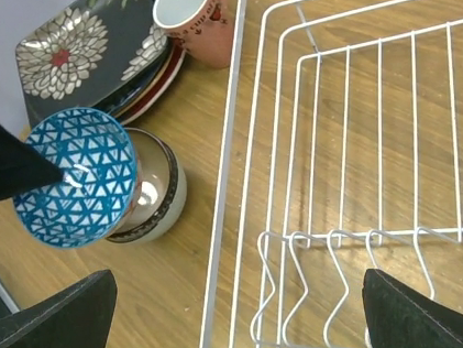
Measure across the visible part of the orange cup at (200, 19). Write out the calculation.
Physical span: about 6.9 cm
Opposite edges: (164, 29), (227, 13)
Apparent span = sqrt((227 - 164)^2 + (29 - 13)^2) = 65 px
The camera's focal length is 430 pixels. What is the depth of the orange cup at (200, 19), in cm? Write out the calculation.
Distance = focal length * physical span / apparent span = 430 * 6.9 / 65 = 45.6 cm
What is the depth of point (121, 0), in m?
0.545
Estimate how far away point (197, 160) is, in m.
0.480
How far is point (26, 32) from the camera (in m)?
0.626
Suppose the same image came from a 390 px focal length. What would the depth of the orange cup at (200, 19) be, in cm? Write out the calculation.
Distance = focal length * physical span / apparent span = 390 * 6.9 / 65 = 41.4 cm
